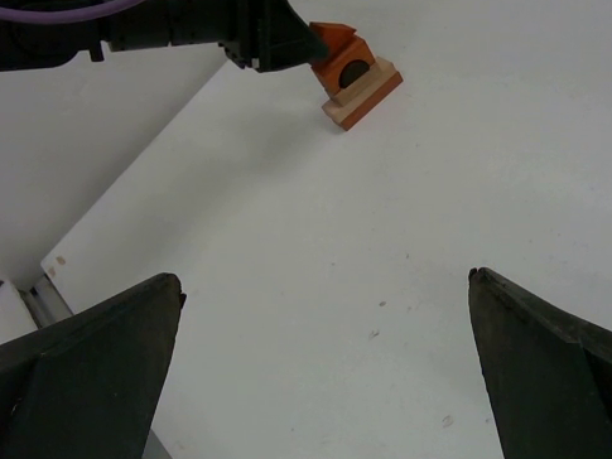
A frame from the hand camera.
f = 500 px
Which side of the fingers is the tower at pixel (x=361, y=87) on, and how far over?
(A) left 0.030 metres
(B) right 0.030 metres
B

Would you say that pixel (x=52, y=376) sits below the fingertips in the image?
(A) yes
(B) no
A

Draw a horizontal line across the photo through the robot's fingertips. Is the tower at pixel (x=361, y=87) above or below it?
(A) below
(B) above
B

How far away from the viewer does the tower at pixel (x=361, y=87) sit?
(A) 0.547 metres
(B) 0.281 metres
A

